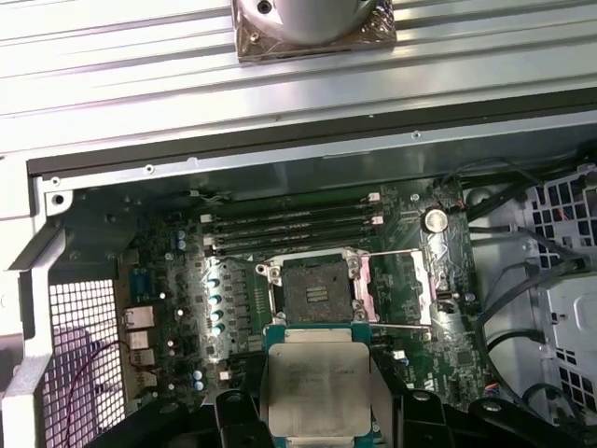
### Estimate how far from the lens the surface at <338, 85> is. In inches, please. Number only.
14.5

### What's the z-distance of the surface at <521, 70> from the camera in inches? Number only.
14.2

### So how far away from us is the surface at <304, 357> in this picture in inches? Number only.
6.1

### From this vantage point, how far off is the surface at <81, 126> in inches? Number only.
14.6

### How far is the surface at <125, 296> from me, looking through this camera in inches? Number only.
12.3

